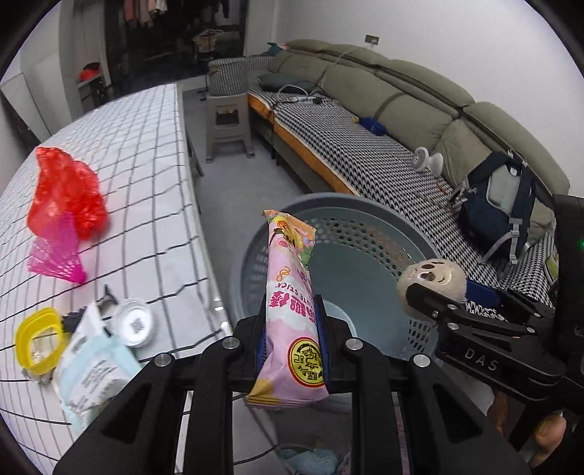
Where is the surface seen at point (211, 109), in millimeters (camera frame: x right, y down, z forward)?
(-544, -910, 1238)

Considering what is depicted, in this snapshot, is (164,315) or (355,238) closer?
(164,315)

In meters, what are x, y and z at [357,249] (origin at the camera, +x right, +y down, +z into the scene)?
(0.105, 0.008, 0.349)

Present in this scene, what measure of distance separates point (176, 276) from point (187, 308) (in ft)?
0.106

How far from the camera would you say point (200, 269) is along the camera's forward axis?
0.568 feet

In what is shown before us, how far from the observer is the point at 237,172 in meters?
1.450

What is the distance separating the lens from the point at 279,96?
1282mm

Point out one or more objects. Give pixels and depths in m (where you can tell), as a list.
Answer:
- grey-blue perforated basket (365, 227): 0.318 m
- white lid (133, 327): 0.139 m
- pale blue pack (91, 373)
- pink snack packet (292, 314): 0.087 m
- cream plush toy (434, 274): 0.157 m
- yellow ring (35, 340)

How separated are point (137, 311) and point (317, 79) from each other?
2.002 m

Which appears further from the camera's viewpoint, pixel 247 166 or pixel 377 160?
pixel 247 166

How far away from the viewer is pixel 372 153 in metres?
0.905

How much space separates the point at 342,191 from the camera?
0.877 metres

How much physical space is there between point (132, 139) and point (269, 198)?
1.002 m

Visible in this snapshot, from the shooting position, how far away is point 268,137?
1.411 metres

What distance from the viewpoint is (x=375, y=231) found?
31.6cm

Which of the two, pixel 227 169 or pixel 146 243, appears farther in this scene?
pixel 227 169

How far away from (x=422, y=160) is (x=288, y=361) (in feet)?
3.523

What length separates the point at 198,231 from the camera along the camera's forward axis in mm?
199
